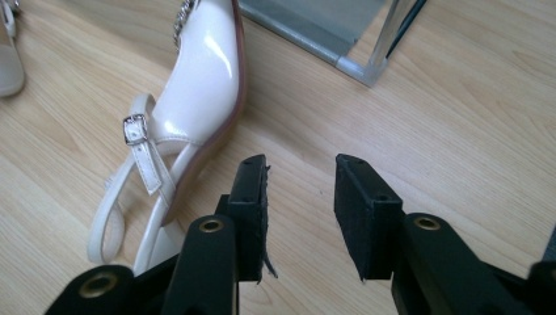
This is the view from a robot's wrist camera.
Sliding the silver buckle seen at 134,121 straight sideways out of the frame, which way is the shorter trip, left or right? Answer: Left.
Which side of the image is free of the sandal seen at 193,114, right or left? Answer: Right.
